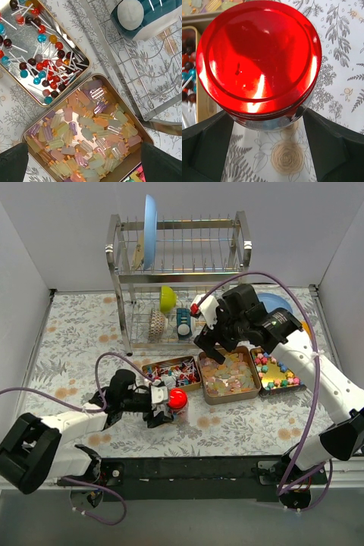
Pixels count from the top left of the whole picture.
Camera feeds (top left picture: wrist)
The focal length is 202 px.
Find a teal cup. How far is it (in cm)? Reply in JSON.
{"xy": [147, 12], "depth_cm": 26.9}
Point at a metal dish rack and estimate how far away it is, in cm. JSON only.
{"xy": [168, 63], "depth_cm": 42.2}
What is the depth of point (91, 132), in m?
0.398
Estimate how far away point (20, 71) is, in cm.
35.6
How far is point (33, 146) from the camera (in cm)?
37.2
